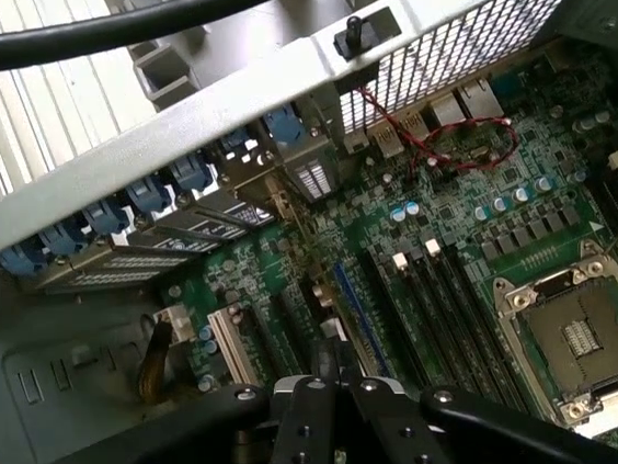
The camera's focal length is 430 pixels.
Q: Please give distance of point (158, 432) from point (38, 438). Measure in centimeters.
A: The distance is about 11.3 centimeters.
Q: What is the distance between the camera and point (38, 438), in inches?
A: 6.5 inches or so.
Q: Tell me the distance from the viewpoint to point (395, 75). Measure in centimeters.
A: About 18.3 centimeters from the camera.
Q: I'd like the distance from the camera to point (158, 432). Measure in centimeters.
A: Its depth is about 8.9 centimeters.
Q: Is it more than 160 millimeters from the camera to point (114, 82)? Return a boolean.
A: true
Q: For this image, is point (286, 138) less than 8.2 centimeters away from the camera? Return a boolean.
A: false
